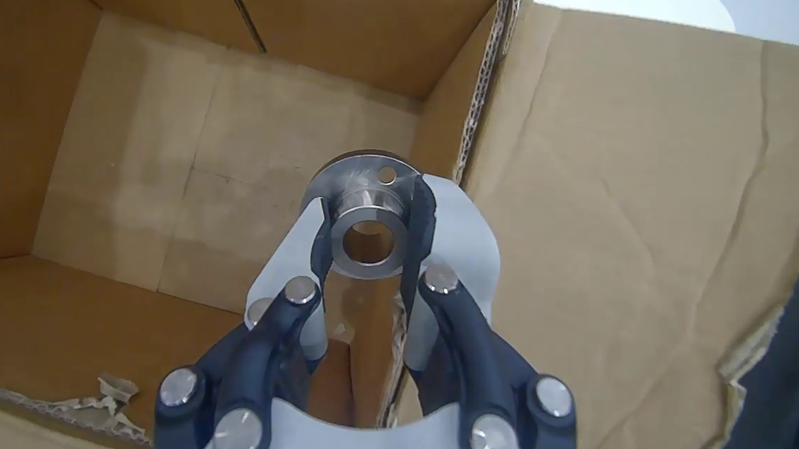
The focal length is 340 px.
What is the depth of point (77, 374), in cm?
17.4
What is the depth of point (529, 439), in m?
0.063
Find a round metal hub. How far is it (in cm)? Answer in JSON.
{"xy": [360, 187], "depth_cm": 12.7}
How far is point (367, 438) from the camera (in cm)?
6.0
